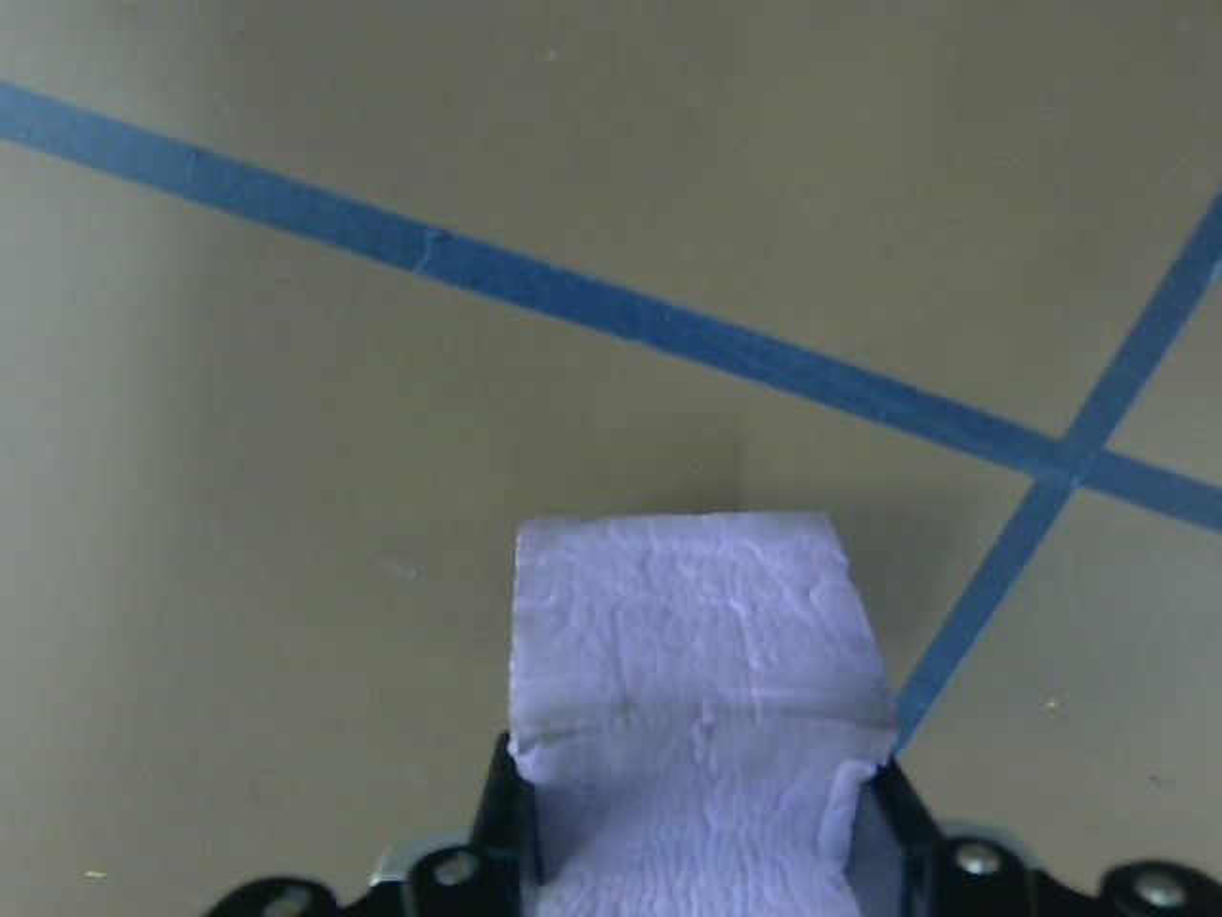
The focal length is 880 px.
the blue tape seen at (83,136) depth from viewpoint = 6.2 inches.
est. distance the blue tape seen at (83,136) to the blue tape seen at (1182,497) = 9.3 inches.
